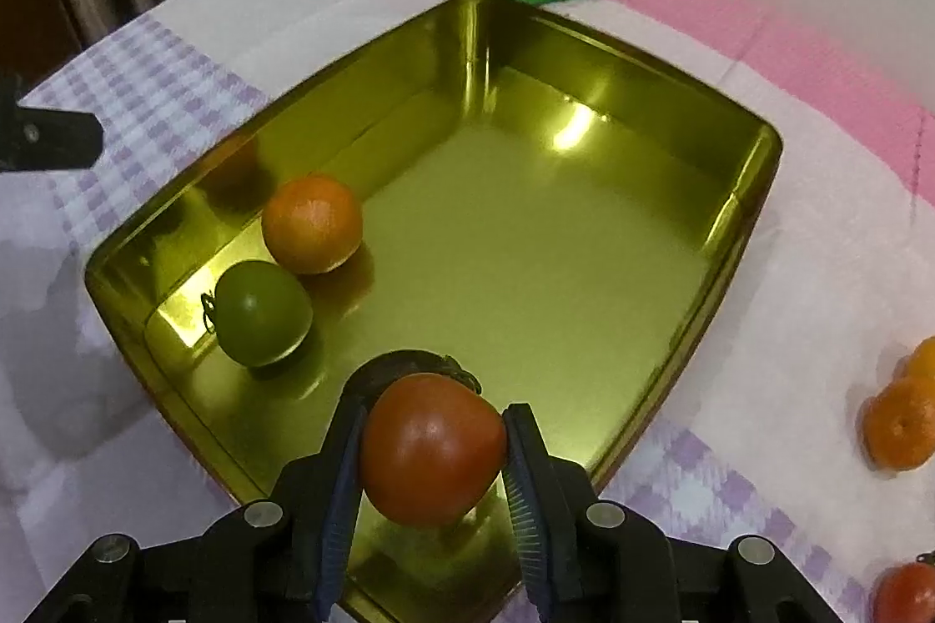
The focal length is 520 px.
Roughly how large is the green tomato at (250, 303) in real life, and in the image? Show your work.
Real size ≈ 3.7 cm
Edges: (224, 271), (292, 354)
Size in the image = sqrt((292 - 224)^2 + (354 - 271)^2) = 107 px
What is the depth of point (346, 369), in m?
0.182
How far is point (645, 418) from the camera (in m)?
0.119
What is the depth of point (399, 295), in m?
0.196
